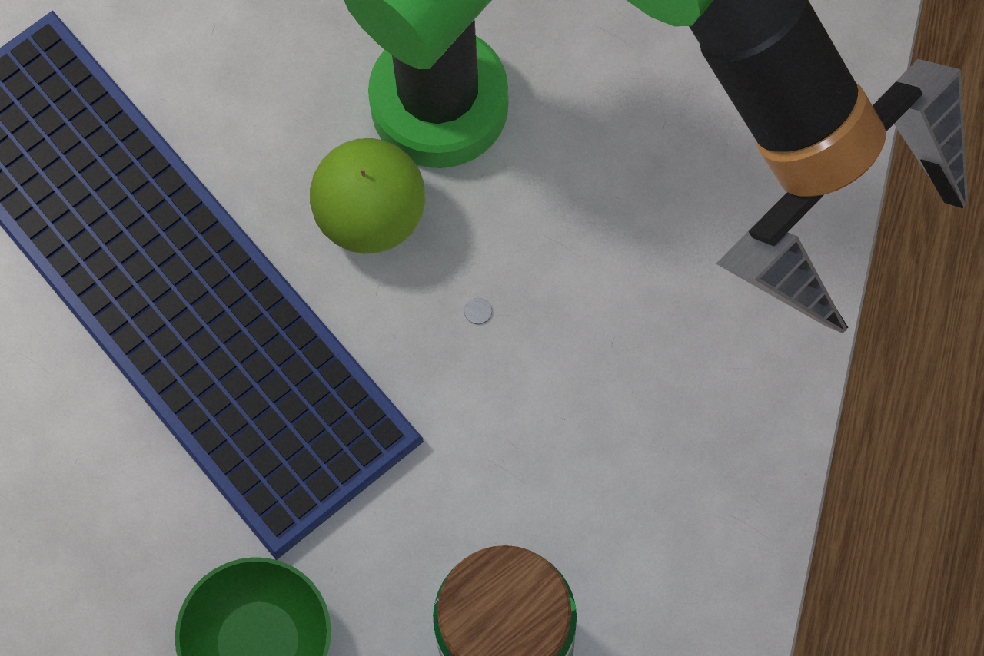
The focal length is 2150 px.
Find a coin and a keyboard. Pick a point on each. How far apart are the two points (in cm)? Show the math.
Coin: at (477, 311), depth ≈ 152.2 cm
Keyboard: at (184, 296), depth ≈ 151.4 cm
Offset across the image ≈ 20.7 cm
Depth offset = 152.2 − 151.4 = 0.8 cm
Total distance = √(offset across the image² + depth offset²) = √(20.7² + 0.8²) = 20.7 cm
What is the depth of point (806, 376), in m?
1.504
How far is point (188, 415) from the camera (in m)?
1.485
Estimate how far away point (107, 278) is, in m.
1.520
